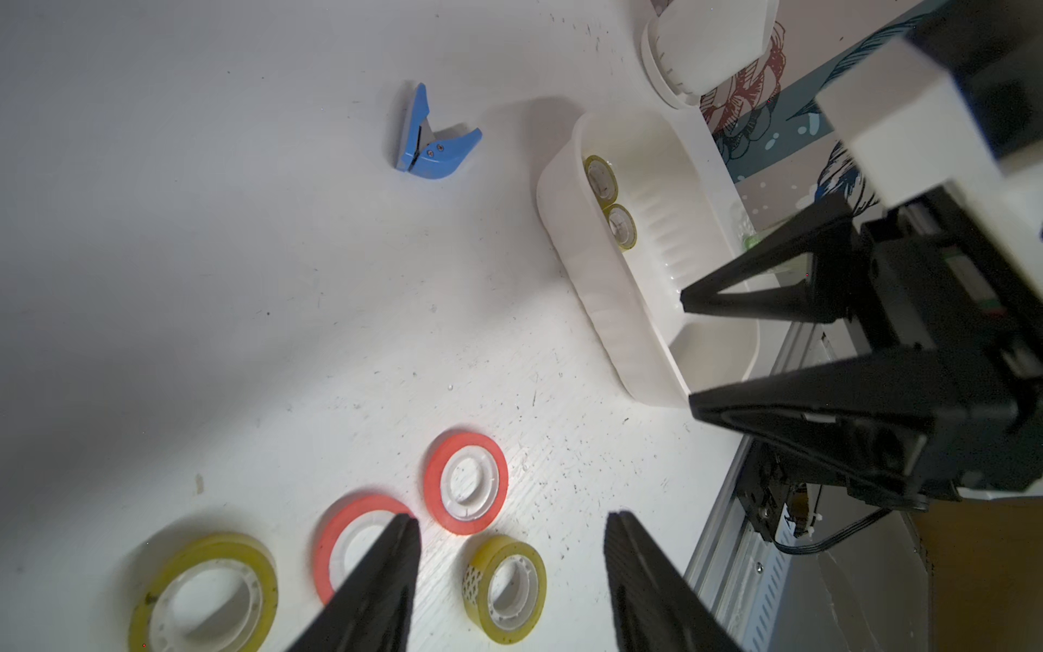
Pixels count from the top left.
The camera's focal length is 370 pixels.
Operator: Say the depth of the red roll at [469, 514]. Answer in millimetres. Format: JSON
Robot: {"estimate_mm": 224}
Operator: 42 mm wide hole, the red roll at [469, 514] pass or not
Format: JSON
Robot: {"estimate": false}
